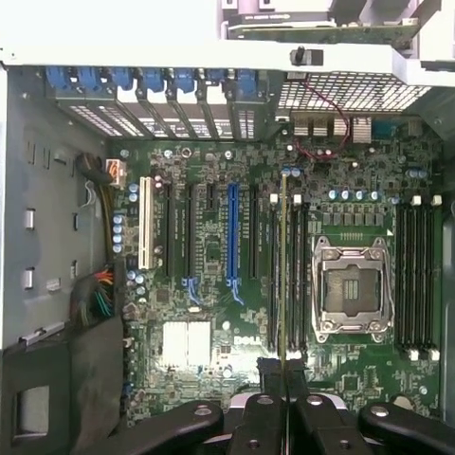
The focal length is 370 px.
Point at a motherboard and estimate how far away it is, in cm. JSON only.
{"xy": [227, 227], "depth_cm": 36.1}
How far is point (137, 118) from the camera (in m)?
0.299
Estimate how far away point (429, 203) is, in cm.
35.9
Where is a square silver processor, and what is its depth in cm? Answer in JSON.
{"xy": [352, 300], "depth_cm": 36.3}
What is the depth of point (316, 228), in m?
0.365
